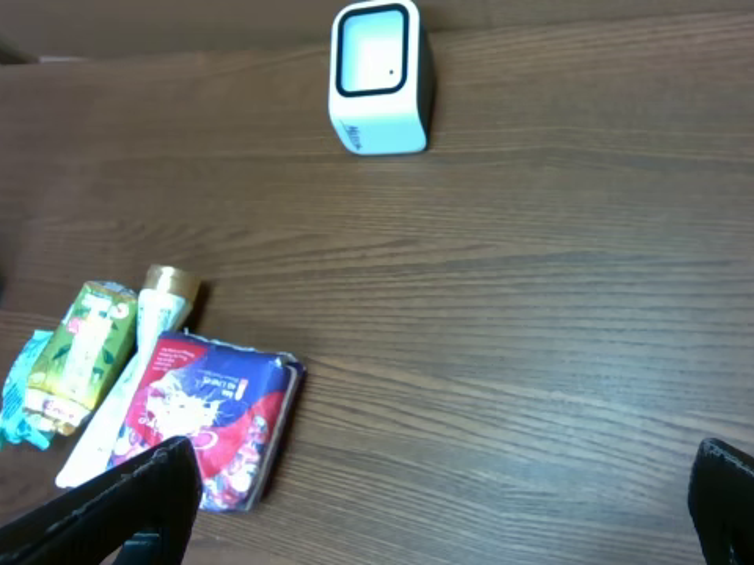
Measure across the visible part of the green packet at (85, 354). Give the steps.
Real span ~ 14.4 cm
Edge pixels: (39, 427), (127, 290)
Apparent span = sqrt((127 - 39)**2 + (427 - 290)**2) = 163 px
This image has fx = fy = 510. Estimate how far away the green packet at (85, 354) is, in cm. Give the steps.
Distance = focal length * real span / apparent span = 510 * 14.4 / 163 = 45.1 cm
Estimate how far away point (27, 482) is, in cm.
49.2
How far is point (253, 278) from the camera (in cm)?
50.7
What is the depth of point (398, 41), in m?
0.461
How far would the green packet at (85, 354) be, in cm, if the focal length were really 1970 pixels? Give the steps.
Distance = focal length * real span / apparent span = 1970 * 14.4 / 163 = 174.0 cm
